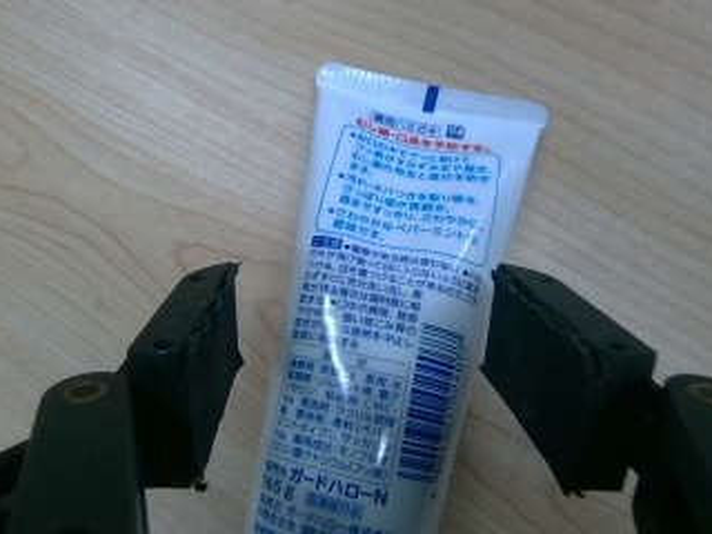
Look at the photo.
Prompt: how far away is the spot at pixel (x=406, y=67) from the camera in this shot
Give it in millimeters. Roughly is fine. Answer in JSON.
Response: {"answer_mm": 138}

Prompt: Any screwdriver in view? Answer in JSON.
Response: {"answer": false}

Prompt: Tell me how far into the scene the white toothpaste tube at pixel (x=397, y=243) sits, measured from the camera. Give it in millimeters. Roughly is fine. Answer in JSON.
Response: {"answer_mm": 122}

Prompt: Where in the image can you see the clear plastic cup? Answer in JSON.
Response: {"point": null}

